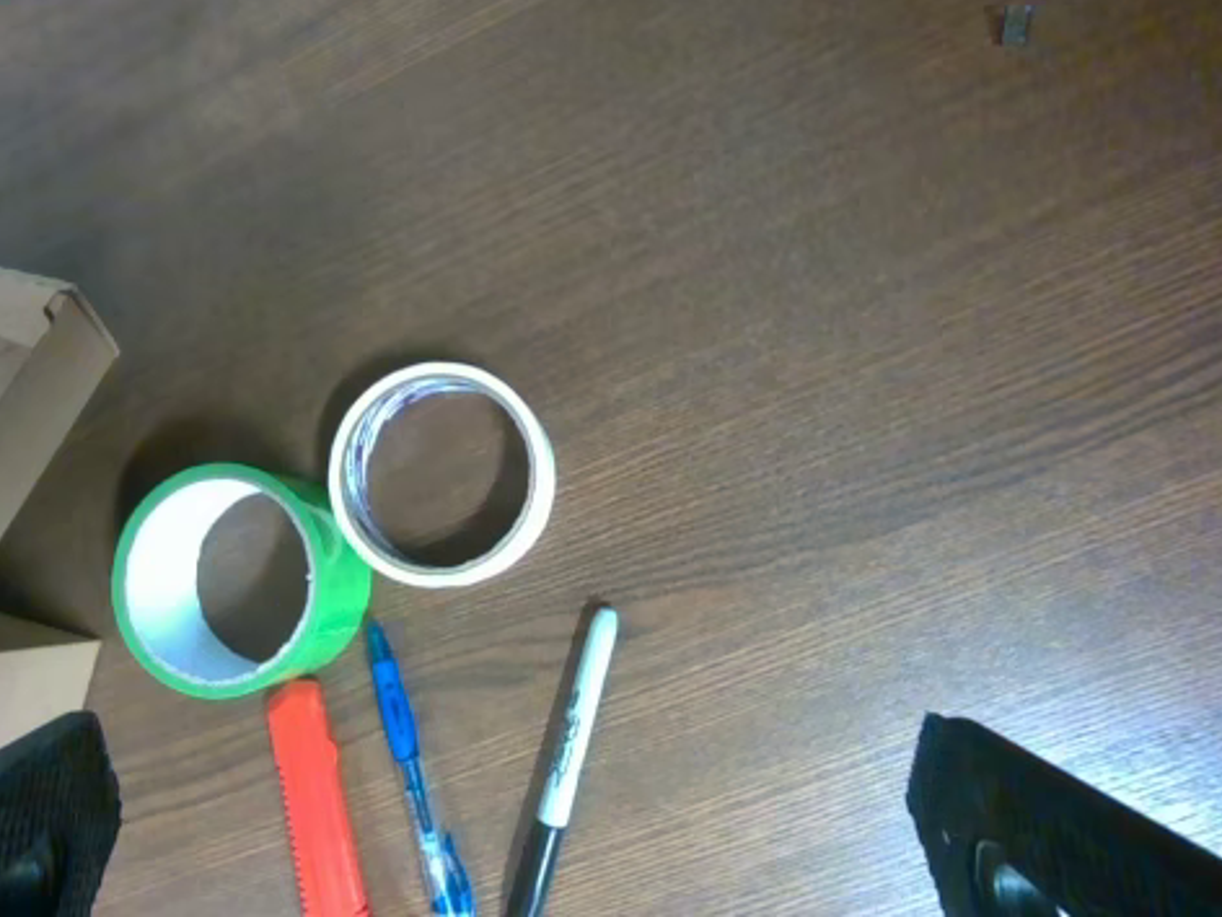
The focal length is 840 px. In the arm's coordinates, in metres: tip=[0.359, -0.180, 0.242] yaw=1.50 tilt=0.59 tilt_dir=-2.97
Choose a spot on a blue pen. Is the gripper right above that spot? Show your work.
Blue pen: at (438, 856)
Where the gripper would land: (620, 619)
Offset right in the image: about -0.073 m
Offset up in the image: about -0.094 m
Image right, in the arm's axes = (cos(yaw), sin(yaw)) = (cos(1.50), sin(1.50)) = (0.071, 0.997)
Image up, in the arm's axes = (-sin(yaw), cos(yaw)) = (-0.997, 0.071)
Move = offset right * image right + offset up * image up = -0.073 * (0.071, 0.997) + (-0.094) * (-0.997, 0.071) = (0.089, -0.079) m
Target = tip + move = (0.359, -0.180) + (0.089, -0.079) = (0.448, -0.259) m
Length of the move = sqrt(0.089^2 + (-0.079)^2) = 0.119 m
Lined up (within 0.02 m)? 0.119 >= 0.02, so no
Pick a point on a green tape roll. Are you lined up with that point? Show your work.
Green tape roll: at (174, 643)
Where the gripper would land: (620, 619)
Offset right in the image: about -0.178 m
Offset up in the image: about -0.012 m
Image right, in the arm's axes = (cos(yaw), sin(yaw)) = (cos(1.50), sin(1.50)) = (0.071, 0.997)
Image up, in the arm's axes = (-sin(yaw), cos(yaw)) = (-0.997, 0.071)
Move = offset right * image right + offset up * image up = -0.178 * (0.071, 0.997) + (-0.012) * (-0.997, 0.071) = (-0.001, -0.178) m
Target = tip + move = (0.359, -0.180) + (-0.001, -0.178) = (0.358, -0.358) m
Length of the move = sqrt((-0.001)^2 + (-0.178)^2) = 0.178 m
Lined up (within 0.02 m)? 0.178 >= 0.02, so no
